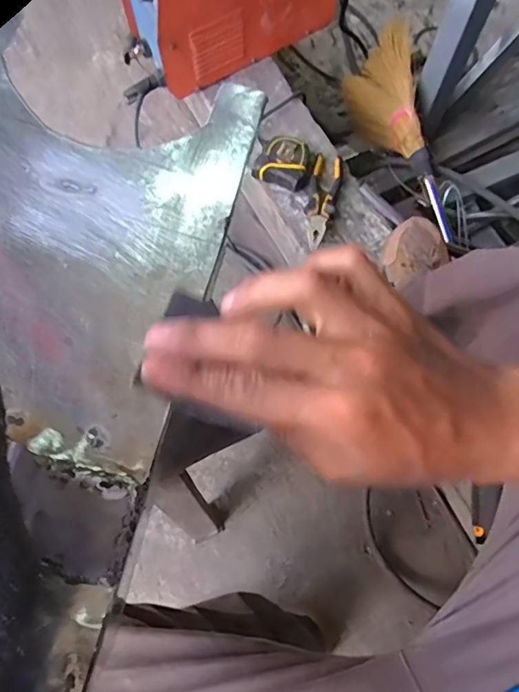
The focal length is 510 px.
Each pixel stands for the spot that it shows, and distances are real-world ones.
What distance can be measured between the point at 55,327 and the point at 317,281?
125 millimetres

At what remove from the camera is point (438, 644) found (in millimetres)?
322

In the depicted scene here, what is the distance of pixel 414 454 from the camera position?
223 millimetres

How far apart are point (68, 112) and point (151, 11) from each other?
387mm

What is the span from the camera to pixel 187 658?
1.168ft

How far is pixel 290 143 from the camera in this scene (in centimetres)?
81.7

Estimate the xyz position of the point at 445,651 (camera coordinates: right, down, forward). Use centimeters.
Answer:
(11.9, 19.5, 31.8)

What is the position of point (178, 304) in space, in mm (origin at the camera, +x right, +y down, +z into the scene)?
(-41, -20, 256)

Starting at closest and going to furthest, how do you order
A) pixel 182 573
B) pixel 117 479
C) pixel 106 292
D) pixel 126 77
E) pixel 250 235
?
pixel 117 479 → pixel 106 292 → pixel 182 573 → pixel 250 235 → pixel 126 77

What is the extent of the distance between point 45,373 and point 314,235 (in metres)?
0.63

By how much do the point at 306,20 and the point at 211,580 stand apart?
91.4cm

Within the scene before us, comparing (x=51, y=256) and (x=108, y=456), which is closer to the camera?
(x=108, y=456)

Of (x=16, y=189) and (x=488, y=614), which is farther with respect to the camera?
(x=488, y=614)

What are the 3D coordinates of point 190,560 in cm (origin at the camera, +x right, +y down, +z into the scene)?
(-10.8, 33.3, 77.2)

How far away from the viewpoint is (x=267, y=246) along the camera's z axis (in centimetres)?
92.5

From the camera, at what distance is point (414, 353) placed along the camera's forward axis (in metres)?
0.23

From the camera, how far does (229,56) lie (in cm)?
87.2

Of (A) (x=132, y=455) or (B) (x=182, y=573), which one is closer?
(A) (x=132, y=455)

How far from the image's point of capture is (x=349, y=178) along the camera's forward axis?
839 mm

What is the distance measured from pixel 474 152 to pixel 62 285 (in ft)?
3.57

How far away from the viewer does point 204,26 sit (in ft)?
2.60

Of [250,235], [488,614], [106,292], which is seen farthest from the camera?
[250,235]

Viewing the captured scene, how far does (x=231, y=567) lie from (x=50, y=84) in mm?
993
